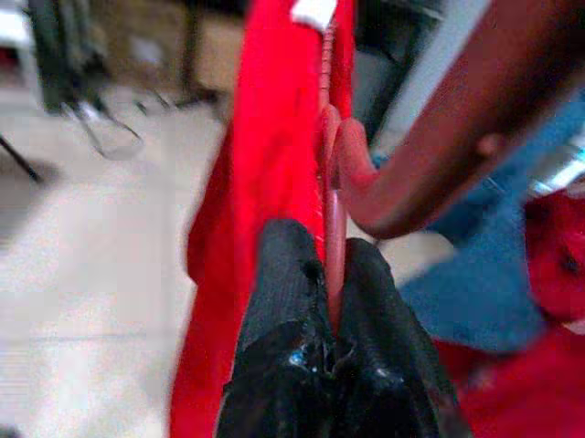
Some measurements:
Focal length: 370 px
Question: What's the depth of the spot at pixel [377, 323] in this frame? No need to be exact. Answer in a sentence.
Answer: The depth at the spot at pixel [377, 323] is 0.06 meters.

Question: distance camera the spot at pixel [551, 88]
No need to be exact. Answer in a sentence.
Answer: Seen from the camera, the spot at pixel [551, 88] lies at a depth of 0.04 meters.

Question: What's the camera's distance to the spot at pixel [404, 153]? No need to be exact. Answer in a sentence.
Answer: Looking through the camera, the spot at pixel [404, 153] is about 0.06 meters away.

